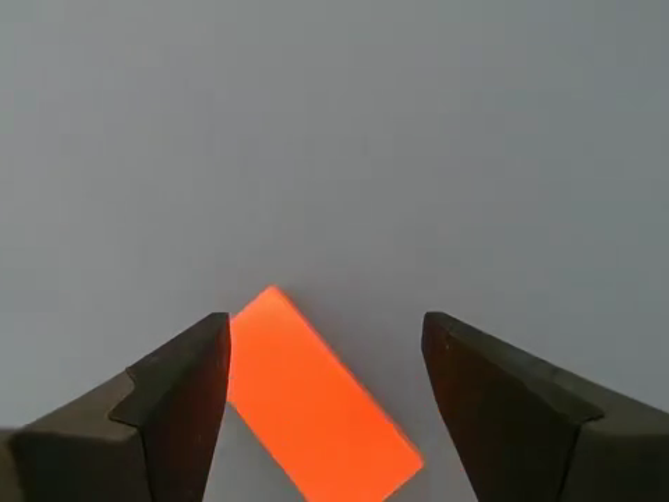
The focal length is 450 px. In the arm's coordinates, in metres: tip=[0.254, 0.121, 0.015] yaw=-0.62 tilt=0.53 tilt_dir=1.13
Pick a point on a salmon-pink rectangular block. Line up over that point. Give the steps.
Salmon-pink rectangular block: at (319, 424)
Spot straight below the gripper: (327, 334)
Error right in the image ≈ -0.002 m
Error up in the image ≈ -0.023 m
Image right, in the arm's axes = (cos(yaw), sin(yaw)) = (cos(-0.62), sin(-0.62)) = (0.814, -0.581)
Image up, in the arm's axes = (-sin(yaw), cos(yaw)) = (0.581, 0.814)
Move = error right × image right + error up × image up = -0.002 × (0.814, -0.581) + (-0.023) × (0.581, 0.814) = (-0.015, -0.018) m
Target = tip + move = (0.254, 0.121) + (-0.015, -0.018) = (0.239, 0.103) m
Distance to move = √((-0.015)² + (-0.018)²) = 0.023 m
Lined up to begin with (within 0.02 m)? 0.023 ≥ 0.02, so no
